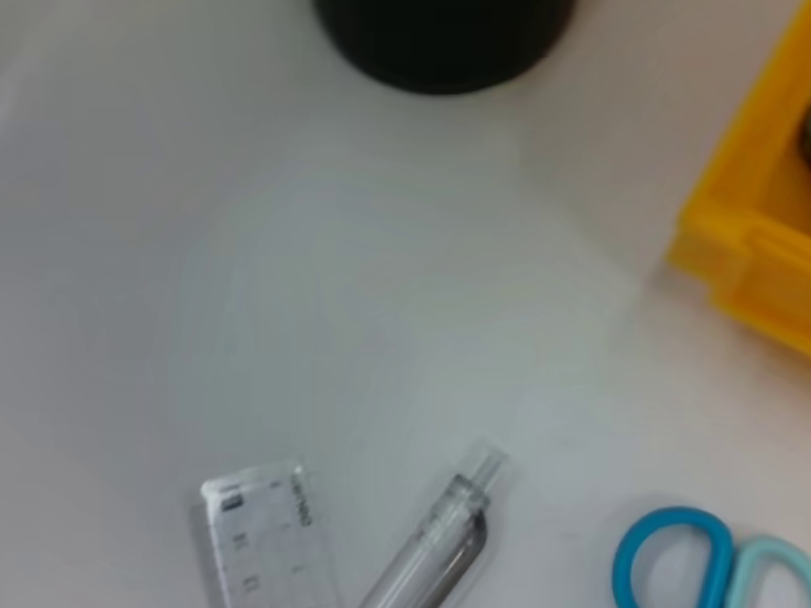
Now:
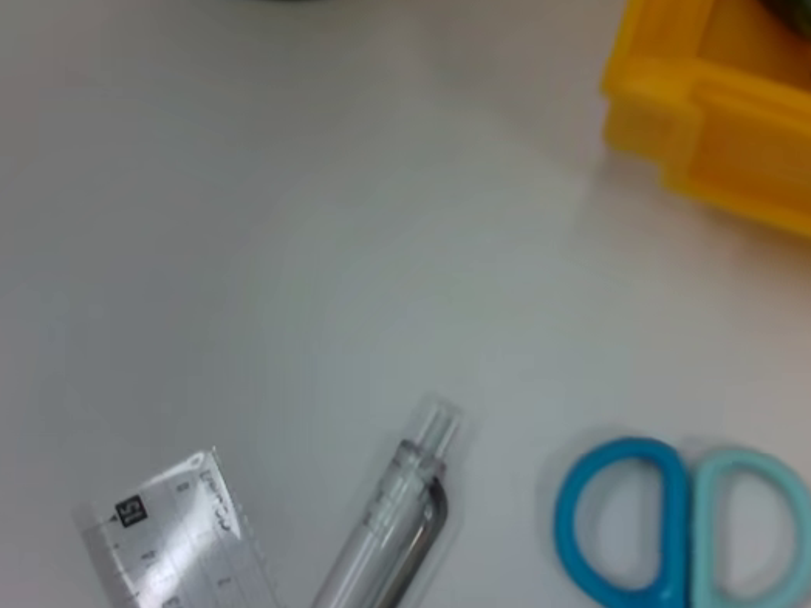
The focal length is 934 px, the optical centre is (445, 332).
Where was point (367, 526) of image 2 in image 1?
[419, 541]
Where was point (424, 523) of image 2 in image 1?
[465, 547]
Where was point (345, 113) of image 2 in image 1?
[449, 197]
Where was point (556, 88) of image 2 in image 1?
[626, 205]
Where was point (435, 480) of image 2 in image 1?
[480, 512]
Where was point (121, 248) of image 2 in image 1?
[247, 278]
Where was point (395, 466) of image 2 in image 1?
[448, 495]
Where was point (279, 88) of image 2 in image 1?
[397, 168]
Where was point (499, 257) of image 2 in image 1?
[559, 336]
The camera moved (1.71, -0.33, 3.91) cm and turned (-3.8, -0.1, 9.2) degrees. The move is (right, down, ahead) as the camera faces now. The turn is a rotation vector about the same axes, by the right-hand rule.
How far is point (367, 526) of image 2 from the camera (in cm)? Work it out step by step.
Match in image 1: (419, 541)
Lens distortion: small
Corrected for the turn = (419, 541) rotated by (3.8, 0.1, -9.2) degrees = (449, 478)
Parallax in x = 449 - 367 = 82 px
Pixels from centre = 449 - 445 = 4 px
Depth = (focal length * move right - pixels from centre * move ahead) / parallax = (934 * 1.71 - 4 * 3.91) / 82 = (1597.14 - 15.64) / 82 = 1581.5 / 82 = 19.3 cm
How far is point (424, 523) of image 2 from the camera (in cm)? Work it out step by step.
Match in image 1: (465, 547)
Lens distortion: small
Corrected for the turn = (465, 547) rotated by (3.8, 0.1, -9.2) degrees = (495, 477)
Parallax in x = 495 - 424 = 71 px
Pixels from centre = 495 - 445 = 50 px
Depth = (focal length * move right - pixels from centre * move ahead) / parallax = (934 * 1.71 - 50 * 3.91) / 71 = (1597.14 - 195.5) / 71 = 1401.64 / 71 = 19.7 cm
